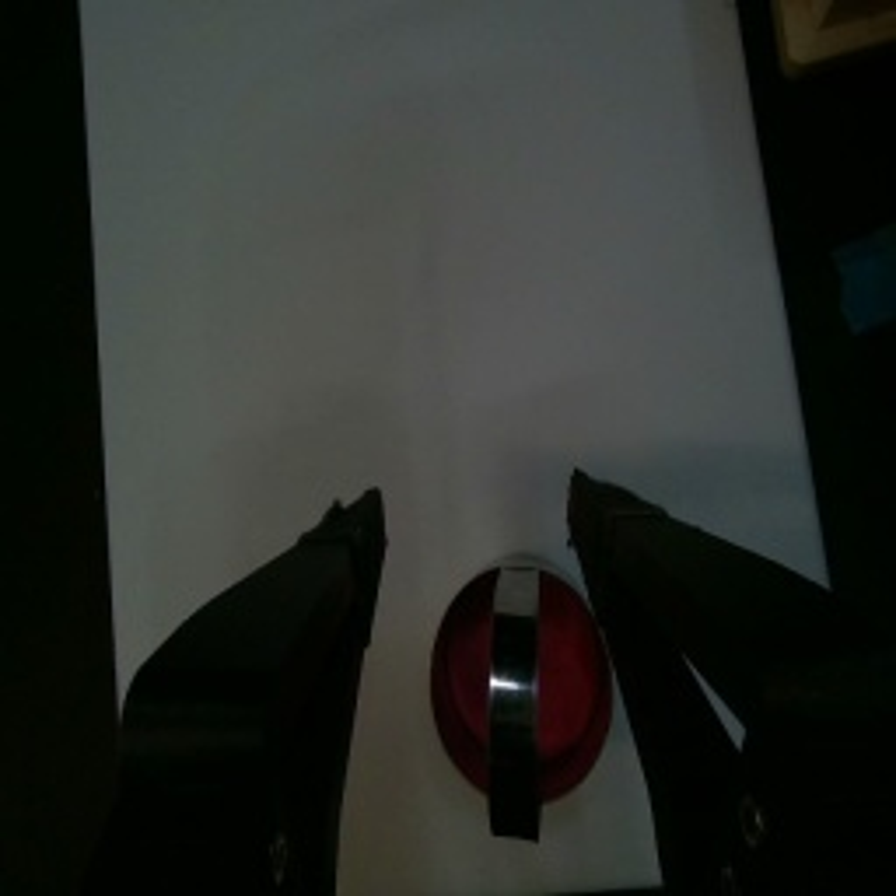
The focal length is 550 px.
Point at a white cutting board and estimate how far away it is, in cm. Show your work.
Location: (421, 246)
Endpoints: (107, 458), (799, 420)
Size in pixels = √((799 − 107)² + (458 − 420)²) = 693 px
Actual size ≈ 26.1 cm
Depth = focal length × actual size ÷ size in pixels = 550 × 26.1 ÷ 693 = 20.7 cm
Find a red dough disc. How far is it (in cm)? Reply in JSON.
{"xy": [467, 694], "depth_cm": 19.6}
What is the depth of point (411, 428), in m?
0.205
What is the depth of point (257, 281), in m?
0.215
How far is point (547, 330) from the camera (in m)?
0.199
